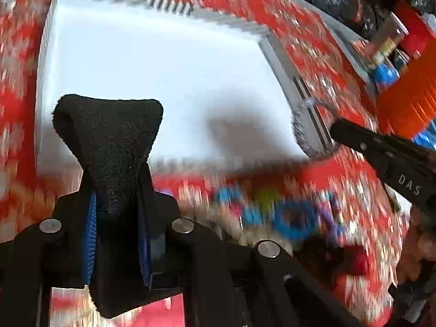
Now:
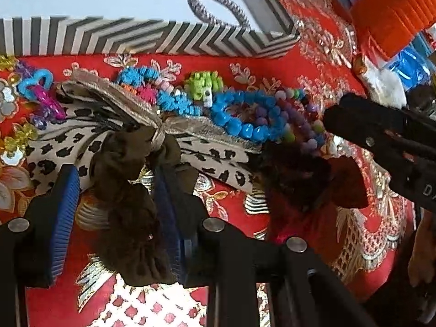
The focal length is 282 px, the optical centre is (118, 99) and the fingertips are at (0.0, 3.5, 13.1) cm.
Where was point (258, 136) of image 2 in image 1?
[300, 236]
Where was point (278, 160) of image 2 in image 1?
[310, 249]
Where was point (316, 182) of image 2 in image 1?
[333, 261]
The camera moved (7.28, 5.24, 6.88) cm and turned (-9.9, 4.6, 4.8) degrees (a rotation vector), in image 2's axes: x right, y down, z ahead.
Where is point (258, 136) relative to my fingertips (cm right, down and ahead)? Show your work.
In image 1: (300, 236)
Lens distortion: too large to triangulate
Estimated depth ≈ 16.2 cm
Right of the camera ≈ 8.9 cm
Down from the camera ≈ 2.4 cm
Offset = (right, down, depth) − fingertips = (8.9, 2.4, 16.2) − (0.0, 3.5, 13.1) = (8.9, -1.1, 3.1) cm
If I closed now, would that point be between the fingertips? no
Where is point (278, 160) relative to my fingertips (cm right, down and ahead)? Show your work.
In image 1: (310, 249)
Lens distortion: too large to triangulate
Estimated depth ≈ 17.0 cm
Right of the camera ≈ 11.1 cm
Down from the camera ≈ 4.2 cm
Offset = (right, down, depth) − fingertips = (11.1, 4.2, 17.0) − (0.0, 3.5, 13.1) = (11.1, 0.7, 3.9) cm
If I closed now, would that point be between the fingertips? no
